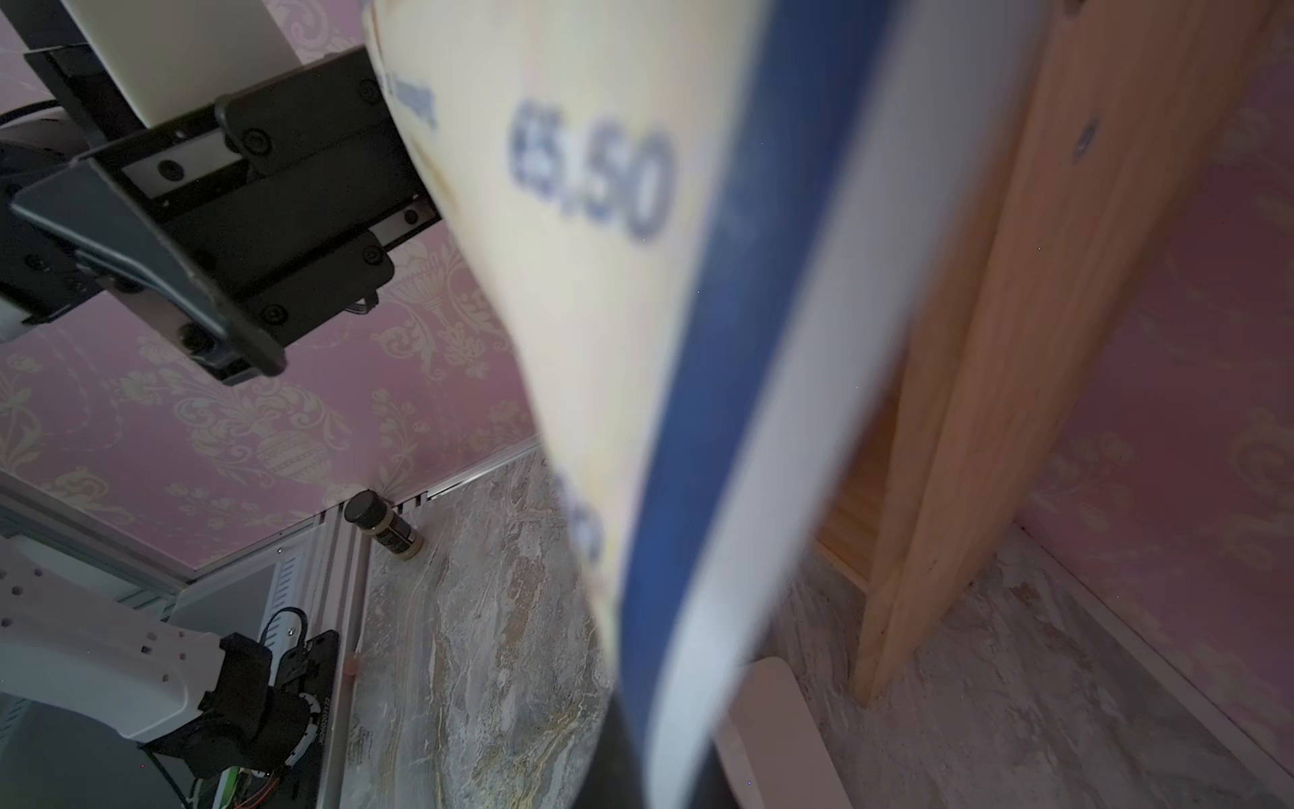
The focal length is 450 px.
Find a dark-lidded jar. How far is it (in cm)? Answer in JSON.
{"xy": [382, 529], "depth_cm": 58.1}
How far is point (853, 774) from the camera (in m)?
0.36
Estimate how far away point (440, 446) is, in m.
0.74
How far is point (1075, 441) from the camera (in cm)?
37.0
